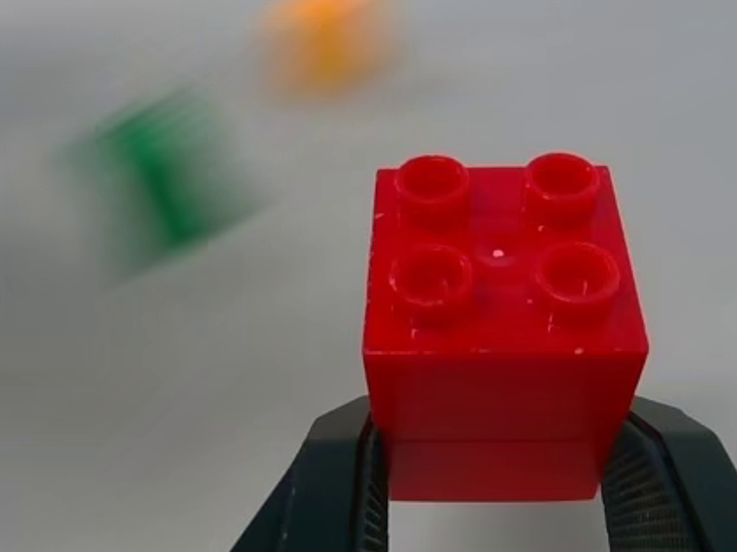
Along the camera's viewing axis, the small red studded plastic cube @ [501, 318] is 3.0 inches out.
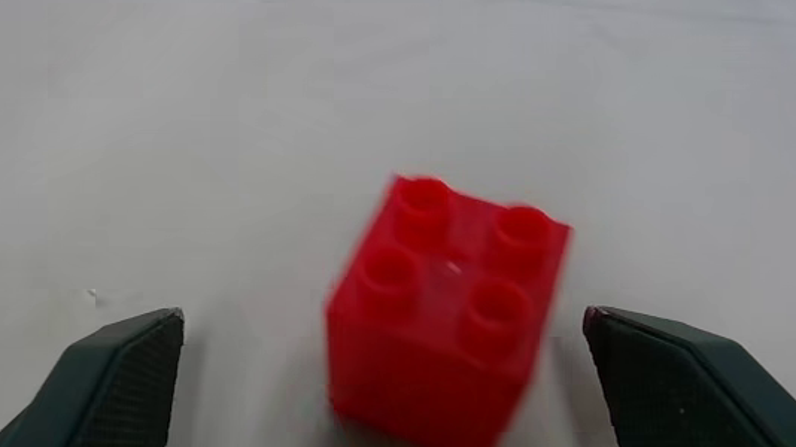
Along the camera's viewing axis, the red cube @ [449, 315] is 3.3 inches out.
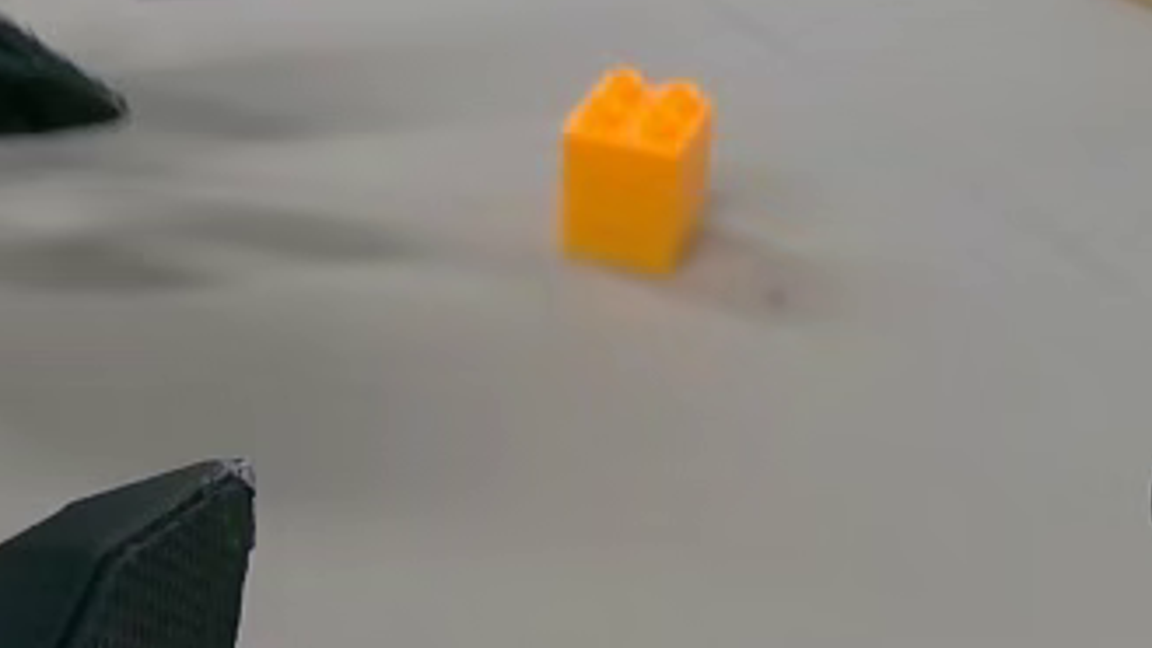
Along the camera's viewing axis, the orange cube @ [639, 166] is 13.1 inches out.
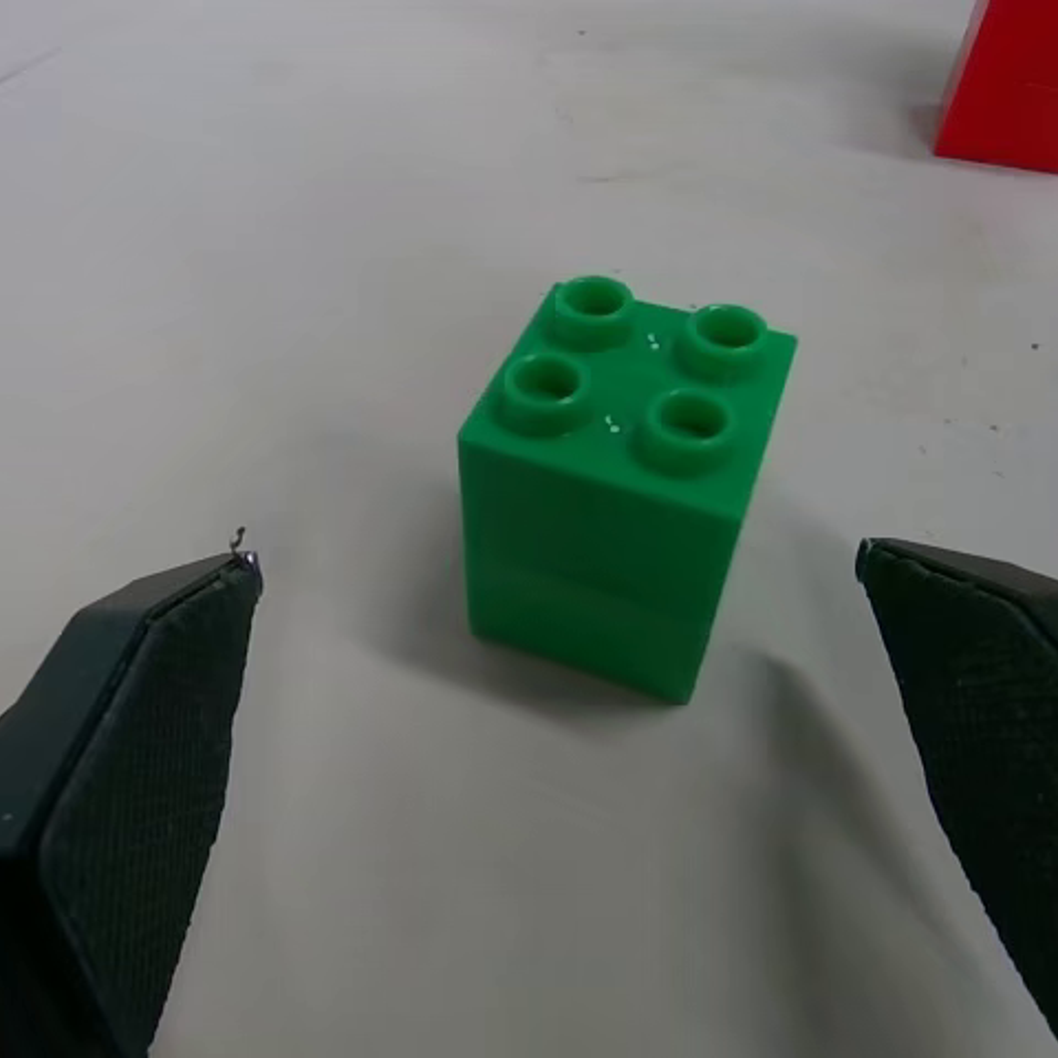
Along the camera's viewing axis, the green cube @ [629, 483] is 3.5 inches out.
